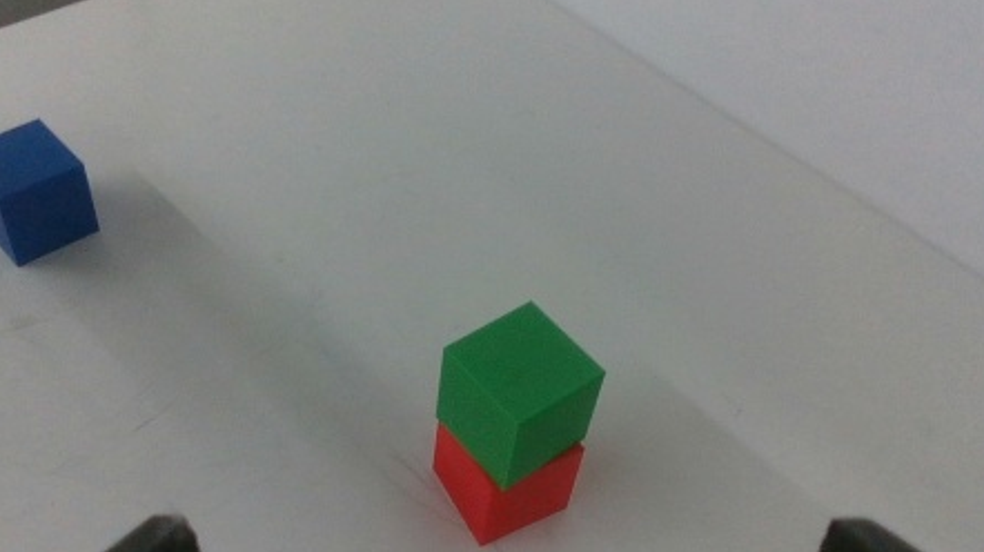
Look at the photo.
Does a band rising from the image's bottom edge touch the green cube @ <522, 379> before it touches the red cube @ <497, 513>?
(1) yes
(2) no
(2) no
Assuming x increases rightward, does the blue cube @ <27, 185> have a smaller x-coordinate than the image's centre pixel?
(1) yes
(2) no
(1) yes
To wedge a folded napkin into the gap between the green cube @ <522, 379> and the blue cube @ <27, 185>, which side of the green cube @ <522, 379> should it go against, from the camera's view: left or right?
(1) right
(2) left
(2) left
